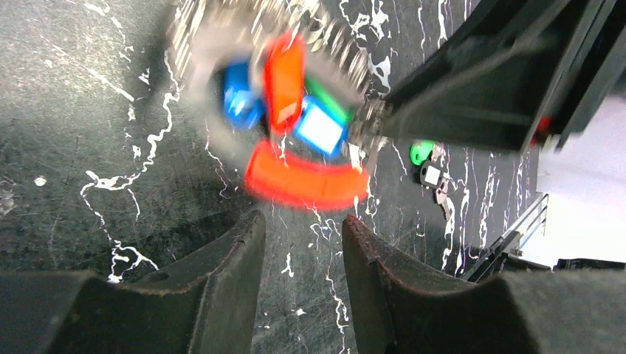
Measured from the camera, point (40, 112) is 0.10 metres away.
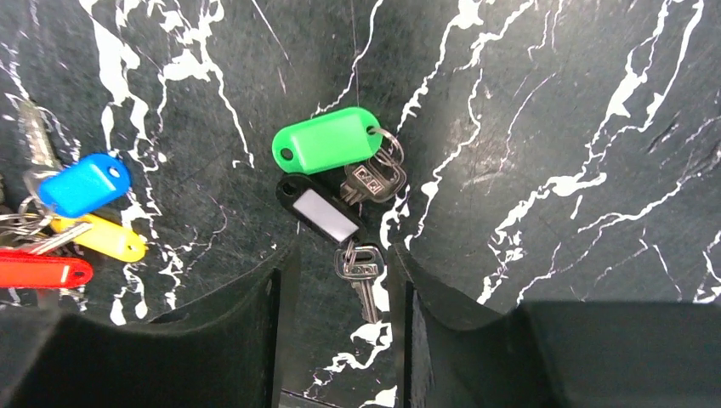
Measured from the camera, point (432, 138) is 0.15 metres away.
